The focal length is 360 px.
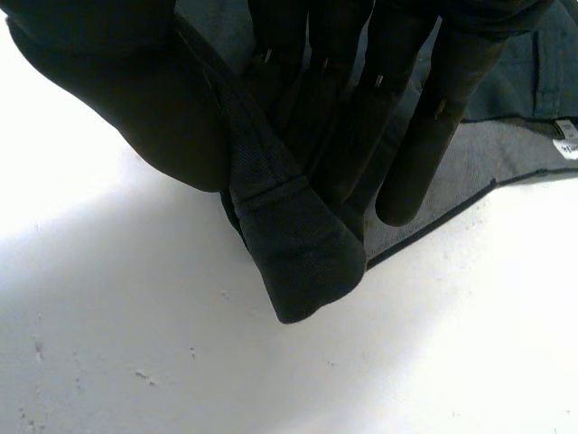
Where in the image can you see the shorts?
(294, 239)

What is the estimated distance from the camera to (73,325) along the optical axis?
0.380 feet

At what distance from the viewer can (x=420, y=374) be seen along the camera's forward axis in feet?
0.50

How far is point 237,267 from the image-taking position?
0.449 feet

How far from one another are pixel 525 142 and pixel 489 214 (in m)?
0.07

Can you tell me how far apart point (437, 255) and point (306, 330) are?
8.1 centimetres

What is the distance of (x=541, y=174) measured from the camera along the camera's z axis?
229 mm

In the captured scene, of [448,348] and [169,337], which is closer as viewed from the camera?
[169,337]

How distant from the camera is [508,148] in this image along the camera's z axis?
227 mm

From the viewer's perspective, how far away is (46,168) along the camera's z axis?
4.99 inches

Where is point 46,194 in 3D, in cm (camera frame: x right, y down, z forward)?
(-8.4, -0.7, 12.4)

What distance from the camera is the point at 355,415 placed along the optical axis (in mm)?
136

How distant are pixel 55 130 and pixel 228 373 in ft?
0.36

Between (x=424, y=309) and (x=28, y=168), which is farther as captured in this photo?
(x=424, y=309)

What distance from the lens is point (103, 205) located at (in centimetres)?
12.9

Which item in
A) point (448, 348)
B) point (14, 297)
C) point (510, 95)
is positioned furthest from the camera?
point (510, 95)

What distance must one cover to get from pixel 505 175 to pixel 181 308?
203 millimetres

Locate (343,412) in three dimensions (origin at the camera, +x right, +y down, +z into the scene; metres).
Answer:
(0.022, 0.076, 0.135)
